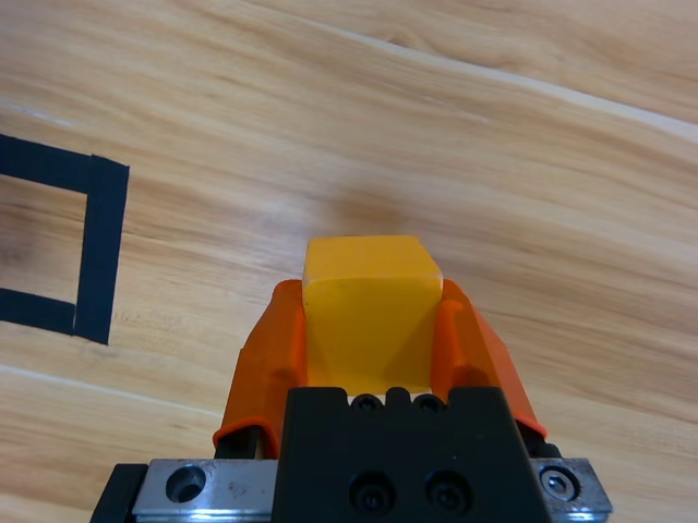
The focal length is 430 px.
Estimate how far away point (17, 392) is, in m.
0.250
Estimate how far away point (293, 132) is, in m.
0.211
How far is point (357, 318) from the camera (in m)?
0.131
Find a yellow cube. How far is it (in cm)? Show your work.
Location: (372, 288)
Opposite edges: (306, 316), (434, 314)
Apparent span = √((434 - 306)² + (316 - 314)²) = 128 px
True span ≈ 3.9 cm
Distance = focal length × true span / apparent span = 430 × 3.9 / 128 = 13.1 cm
